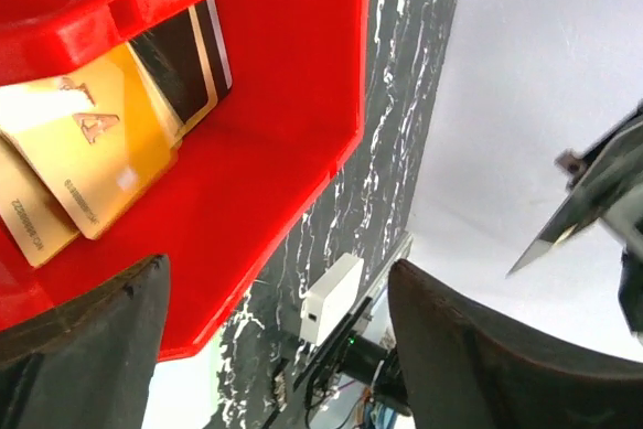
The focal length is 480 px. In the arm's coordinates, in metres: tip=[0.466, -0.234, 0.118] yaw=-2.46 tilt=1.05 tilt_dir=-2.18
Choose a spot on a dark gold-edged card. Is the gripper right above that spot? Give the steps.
Dark gold-edged card: pixel (40, 226)
Spot straight below the gripper: (84, 185)
Offset right in the image ~ -0.019 m
Offset up in the image ~ -0.012 m
Image right, in the arm's axes = (cos(yaw), sin(yaw)) = (cos(-2.46), sin(-2.46)) = (-0.777, -0.630)
Image up, in the arm's axes = (-sin(yaw), cos(yaw)) = (0.630, -0.777)
Move = offset right * image right + offset up * image up = -0.019 * (-0.777, -0.630) + (-0.012) * (0.630, -0.777) = (0.007, 0.021) m
Goal = tip + move = (0.466, -0.234) + (0.007, 0.021) = (0.473, -0.213) m
Distance to move = sqrt(0.007**2 + 0.021**2) = 0.022 m
Lined up (within 0.02 m)? 0.022 >= 0.02, so no
